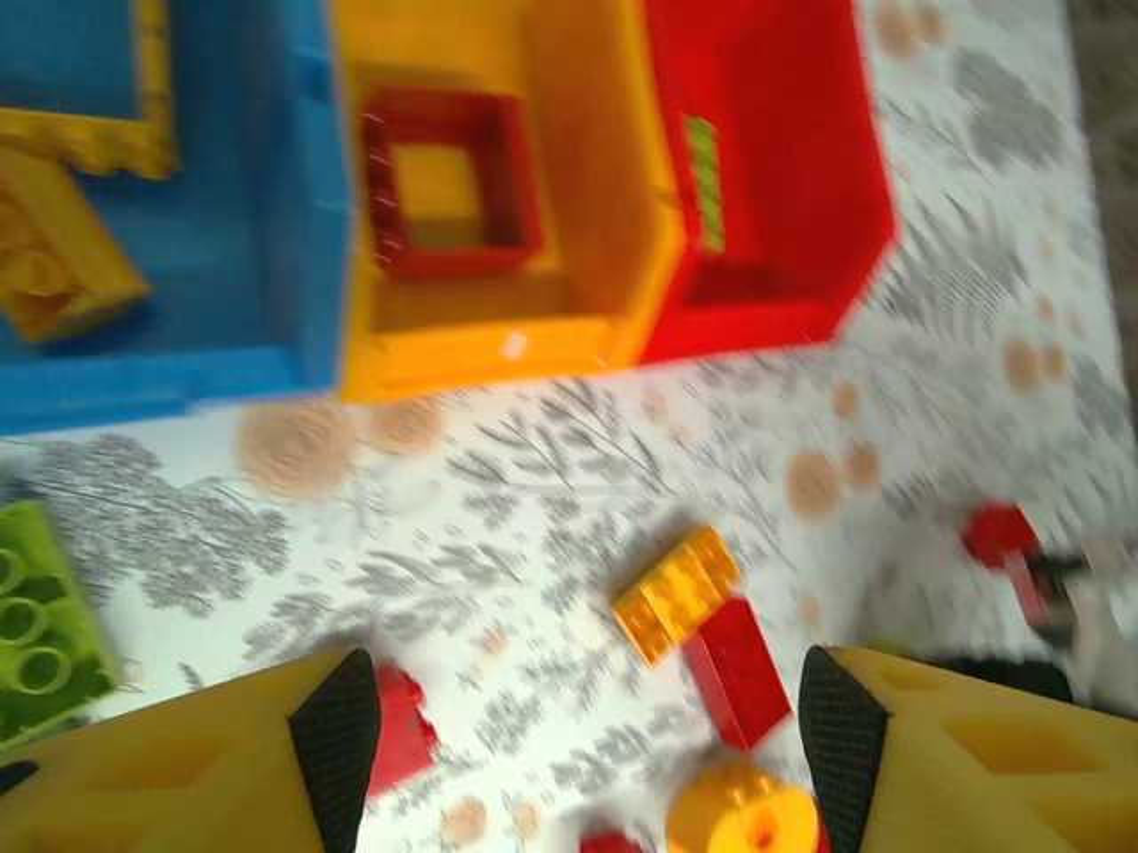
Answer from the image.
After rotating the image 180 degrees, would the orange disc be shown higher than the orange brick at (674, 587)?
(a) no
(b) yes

(b) yes

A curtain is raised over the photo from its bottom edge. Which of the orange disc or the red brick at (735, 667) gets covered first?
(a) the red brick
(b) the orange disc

(b) the orange disc

